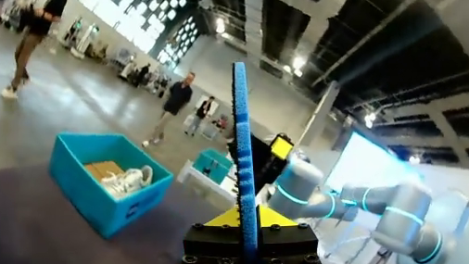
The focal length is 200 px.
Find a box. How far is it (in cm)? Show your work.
Pixel: (214, 165)
Edges: (199, 155), (227, 174)
Apparent size = √((227 - 199)² + (174 - 155)²) = 34 px
Real size ≈ 27.3 cm
Depth = focal length · real size / apparent size = 200 · 27.3 / 34 = 160.6 cm
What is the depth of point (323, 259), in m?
2.508
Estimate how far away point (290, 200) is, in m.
0.511
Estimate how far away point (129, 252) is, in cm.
36.4
